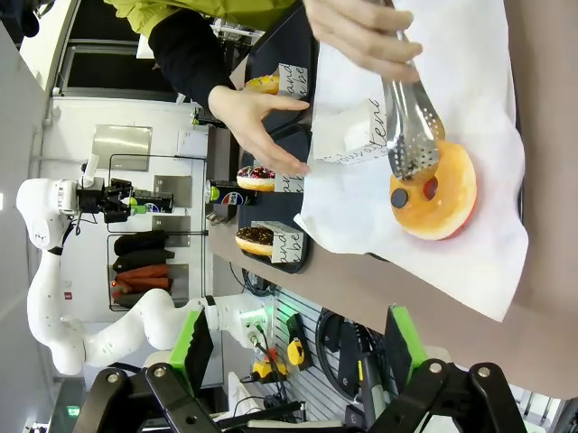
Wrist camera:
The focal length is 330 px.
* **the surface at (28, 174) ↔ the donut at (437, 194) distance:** 3.55 m.
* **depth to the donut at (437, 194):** 0.27 m.
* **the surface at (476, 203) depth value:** 0.26 m.
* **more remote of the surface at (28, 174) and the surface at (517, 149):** The surface at (28, 174).
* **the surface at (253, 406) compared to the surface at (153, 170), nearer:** The surface at (253, 406).
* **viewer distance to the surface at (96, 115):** 3.07 m.
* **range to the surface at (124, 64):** 3.15 m.
